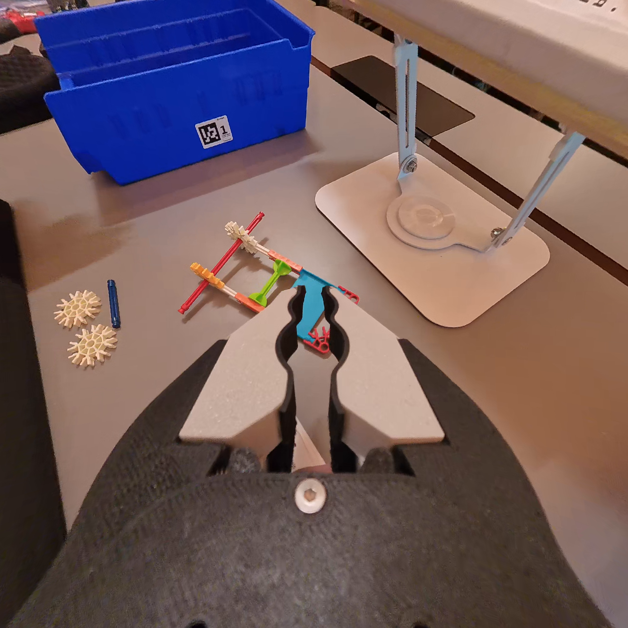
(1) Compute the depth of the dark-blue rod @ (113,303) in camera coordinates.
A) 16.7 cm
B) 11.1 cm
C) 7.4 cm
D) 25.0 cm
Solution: D
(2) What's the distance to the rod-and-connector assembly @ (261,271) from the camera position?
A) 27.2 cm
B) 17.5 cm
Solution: A
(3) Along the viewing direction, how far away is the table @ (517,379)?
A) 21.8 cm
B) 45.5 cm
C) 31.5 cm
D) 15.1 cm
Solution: A
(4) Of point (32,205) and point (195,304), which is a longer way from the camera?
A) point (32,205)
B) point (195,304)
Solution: A
